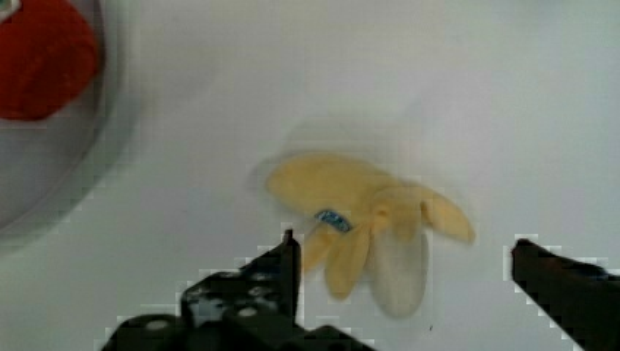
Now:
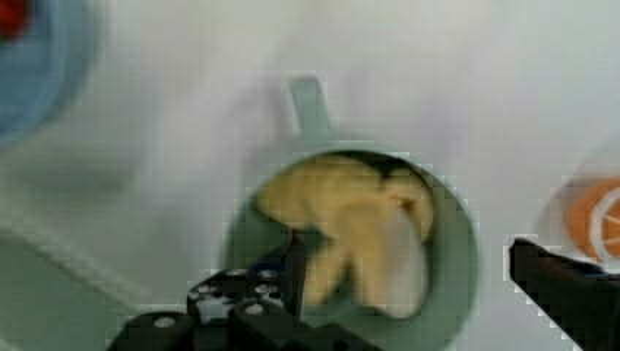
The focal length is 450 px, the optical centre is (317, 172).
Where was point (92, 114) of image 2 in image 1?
out of view
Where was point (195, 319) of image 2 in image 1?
on the gripper
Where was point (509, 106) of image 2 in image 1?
out of view
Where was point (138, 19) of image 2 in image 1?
out of view
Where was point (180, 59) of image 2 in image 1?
out of view
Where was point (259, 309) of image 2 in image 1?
on the gripper
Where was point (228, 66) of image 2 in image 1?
out of view
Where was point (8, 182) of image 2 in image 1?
out of view
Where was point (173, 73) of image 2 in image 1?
out of view
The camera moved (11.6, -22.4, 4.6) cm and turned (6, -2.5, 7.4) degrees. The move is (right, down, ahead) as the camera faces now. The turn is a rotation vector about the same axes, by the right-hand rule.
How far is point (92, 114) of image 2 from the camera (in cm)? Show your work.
In image 1: out of view, so can't triangulate
Depth by eye ≈ 28.9 cm
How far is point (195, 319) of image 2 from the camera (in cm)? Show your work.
In image 1: it moves with the camera, so can't triangulate
Depth by eye ≈ 10.2 cm
